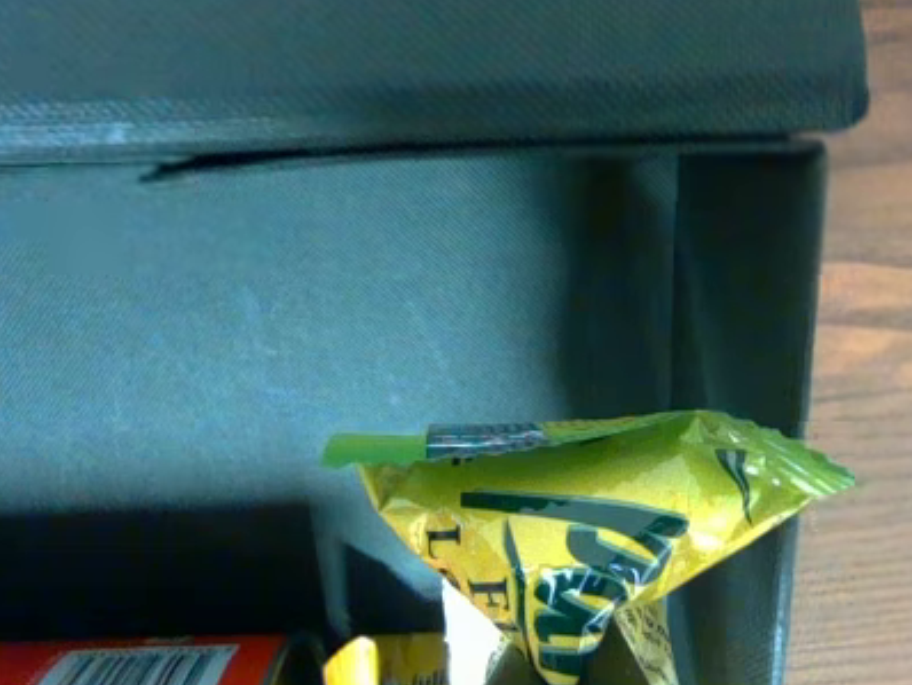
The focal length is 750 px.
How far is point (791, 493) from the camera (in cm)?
8.6
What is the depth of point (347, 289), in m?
0.163
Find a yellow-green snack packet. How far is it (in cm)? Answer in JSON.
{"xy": [569, 516], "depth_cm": 8.1}
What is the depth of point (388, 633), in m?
0.191
